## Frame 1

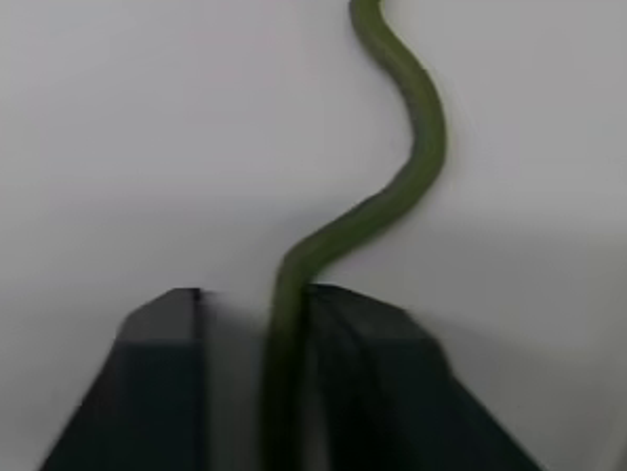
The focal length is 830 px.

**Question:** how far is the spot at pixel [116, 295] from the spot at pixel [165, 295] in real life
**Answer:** Around 1.2 cm.

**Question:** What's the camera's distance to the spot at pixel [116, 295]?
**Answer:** Around 9.8 cm.

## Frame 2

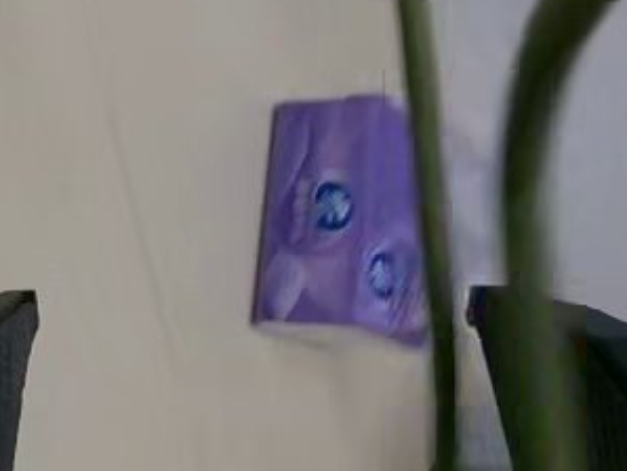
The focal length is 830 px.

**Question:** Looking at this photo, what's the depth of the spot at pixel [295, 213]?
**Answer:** Around 42.0 cm.

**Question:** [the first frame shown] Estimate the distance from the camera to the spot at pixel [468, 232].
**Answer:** Around 10.3 cm.

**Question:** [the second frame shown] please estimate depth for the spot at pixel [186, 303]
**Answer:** Around 35.8 cm.

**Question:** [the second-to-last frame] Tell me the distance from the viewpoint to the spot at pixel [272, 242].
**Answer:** Around 10.1 cm.

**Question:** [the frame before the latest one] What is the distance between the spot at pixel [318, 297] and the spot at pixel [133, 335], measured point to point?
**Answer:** Around 2.4 cm.

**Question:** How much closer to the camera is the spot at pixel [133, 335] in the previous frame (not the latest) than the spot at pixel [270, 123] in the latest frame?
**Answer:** 36.7 cm.

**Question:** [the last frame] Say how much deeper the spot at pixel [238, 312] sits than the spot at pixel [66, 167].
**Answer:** Around 12.3 cm.

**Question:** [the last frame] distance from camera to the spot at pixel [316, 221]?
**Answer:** Around 41.6 cm.

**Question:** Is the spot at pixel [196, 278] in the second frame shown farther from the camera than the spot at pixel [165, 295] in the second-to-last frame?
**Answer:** Yep.

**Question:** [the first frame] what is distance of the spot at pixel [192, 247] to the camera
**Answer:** Around 10.0 cm.

